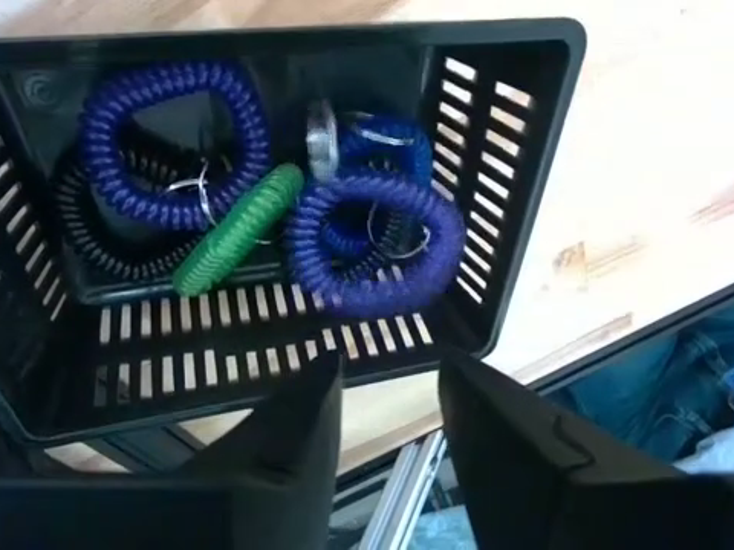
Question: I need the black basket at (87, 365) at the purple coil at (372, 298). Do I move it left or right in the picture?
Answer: right

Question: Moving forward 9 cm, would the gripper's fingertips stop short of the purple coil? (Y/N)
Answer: N

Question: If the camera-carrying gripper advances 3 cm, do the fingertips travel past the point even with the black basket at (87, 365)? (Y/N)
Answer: N

